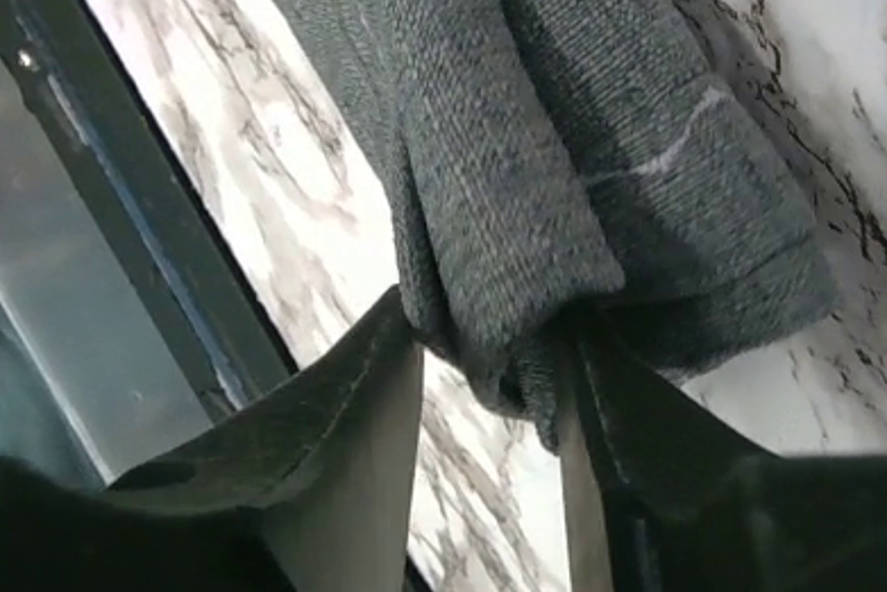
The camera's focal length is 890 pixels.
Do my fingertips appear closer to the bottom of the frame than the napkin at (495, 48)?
yes
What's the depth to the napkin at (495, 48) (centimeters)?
13.4 centimeters
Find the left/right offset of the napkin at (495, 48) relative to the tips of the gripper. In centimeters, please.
right 0.2 centimeters
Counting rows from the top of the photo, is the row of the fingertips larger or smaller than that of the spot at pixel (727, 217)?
larger
